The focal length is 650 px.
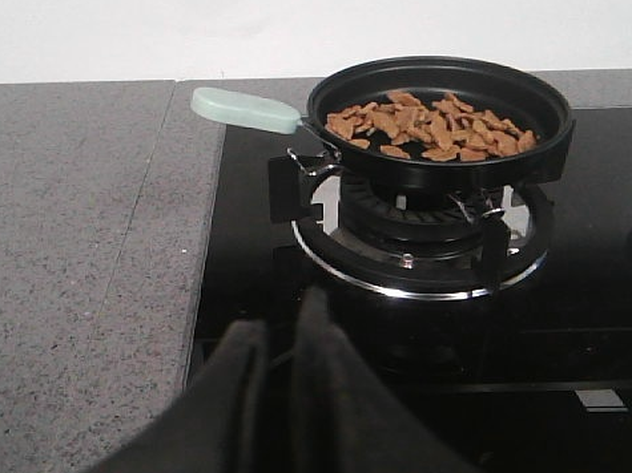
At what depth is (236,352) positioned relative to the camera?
104 millimetres

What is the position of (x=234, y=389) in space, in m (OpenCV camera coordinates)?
(-0.011, 0.021, 0.091)

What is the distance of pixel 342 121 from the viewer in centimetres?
44.2

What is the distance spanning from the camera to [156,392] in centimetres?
34.8

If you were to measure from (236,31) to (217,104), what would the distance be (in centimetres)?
32.8

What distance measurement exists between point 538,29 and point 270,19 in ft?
0.889

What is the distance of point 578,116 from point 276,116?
34.8 cm

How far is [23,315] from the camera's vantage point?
395 millimetres

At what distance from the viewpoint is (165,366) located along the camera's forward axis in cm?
36.3

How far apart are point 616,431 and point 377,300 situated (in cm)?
14.0

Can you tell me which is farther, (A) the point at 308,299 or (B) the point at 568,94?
(B) the point at 568,94

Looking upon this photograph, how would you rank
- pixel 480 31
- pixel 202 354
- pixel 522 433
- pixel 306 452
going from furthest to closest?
1. pixel 480 31
2. pixel 202 354
3. pixel 522 433
4. pixel 306 452

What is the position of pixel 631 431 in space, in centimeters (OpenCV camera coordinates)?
(15.2, 9.4, 32.5)

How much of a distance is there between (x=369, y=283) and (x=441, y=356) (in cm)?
6.5

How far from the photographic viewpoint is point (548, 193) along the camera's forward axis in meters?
0.497

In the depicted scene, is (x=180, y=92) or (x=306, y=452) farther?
(x=180, y=92)

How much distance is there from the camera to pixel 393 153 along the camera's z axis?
409 mm

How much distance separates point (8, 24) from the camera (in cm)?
63.8

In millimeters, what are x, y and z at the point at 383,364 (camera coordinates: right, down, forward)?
(37, 69, 357)

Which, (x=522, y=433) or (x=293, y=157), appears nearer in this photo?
(x=522, y=433)

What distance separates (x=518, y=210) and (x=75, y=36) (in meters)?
0.464

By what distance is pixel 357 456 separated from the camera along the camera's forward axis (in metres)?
0.077

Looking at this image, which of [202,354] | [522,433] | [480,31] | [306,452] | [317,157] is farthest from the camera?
[480,31]
